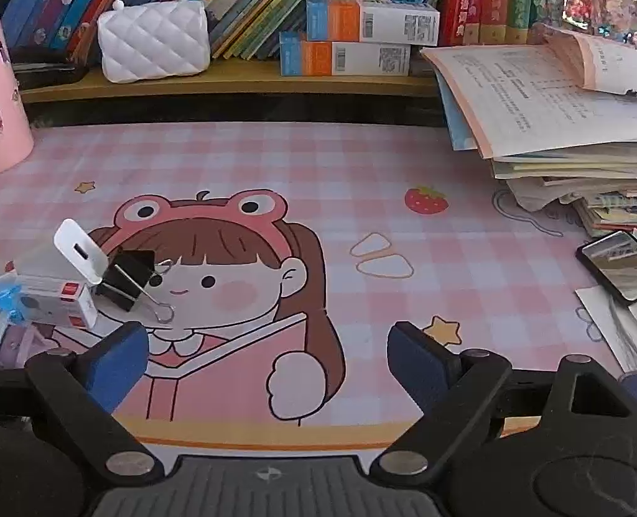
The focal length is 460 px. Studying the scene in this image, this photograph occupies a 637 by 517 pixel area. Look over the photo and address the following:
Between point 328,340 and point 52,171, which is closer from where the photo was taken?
point 328,340

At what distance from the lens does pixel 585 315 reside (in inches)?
11.51

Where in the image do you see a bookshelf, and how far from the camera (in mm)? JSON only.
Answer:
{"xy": [258, 79], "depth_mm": 481}

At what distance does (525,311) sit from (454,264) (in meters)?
0.06

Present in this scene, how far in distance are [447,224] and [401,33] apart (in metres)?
0.23

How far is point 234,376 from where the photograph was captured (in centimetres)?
25.6

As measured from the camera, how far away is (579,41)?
0.31 metres

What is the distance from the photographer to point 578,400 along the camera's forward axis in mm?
78

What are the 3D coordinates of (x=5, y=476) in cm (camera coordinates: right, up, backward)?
(-3.9, -3.0, -4.6)

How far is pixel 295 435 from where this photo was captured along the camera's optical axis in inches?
9.08

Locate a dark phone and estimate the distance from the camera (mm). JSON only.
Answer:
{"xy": [625, 266], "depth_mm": 314}

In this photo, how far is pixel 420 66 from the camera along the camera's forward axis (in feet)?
1.59

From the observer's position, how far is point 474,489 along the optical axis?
5.3cm

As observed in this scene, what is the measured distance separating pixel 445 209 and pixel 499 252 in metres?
0.06

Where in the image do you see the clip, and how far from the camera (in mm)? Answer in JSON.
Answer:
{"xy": [127, 278], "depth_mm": 268}

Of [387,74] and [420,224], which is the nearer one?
[420,224]

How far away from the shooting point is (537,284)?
0.32 meters

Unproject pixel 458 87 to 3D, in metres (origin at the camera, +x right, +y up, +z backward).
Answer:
(0.117, 0.136, -0.349)

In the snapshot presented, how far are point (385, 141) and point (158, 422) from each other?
1.139 feet
